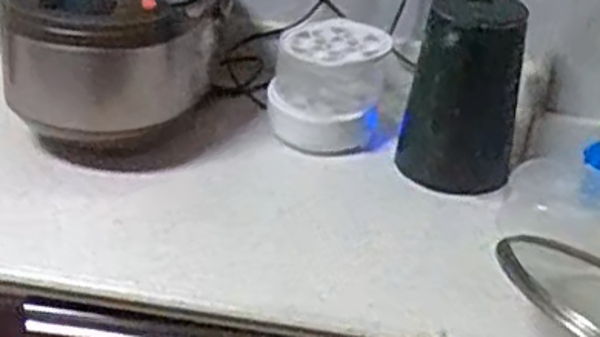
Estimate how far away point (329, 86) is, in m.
1.208
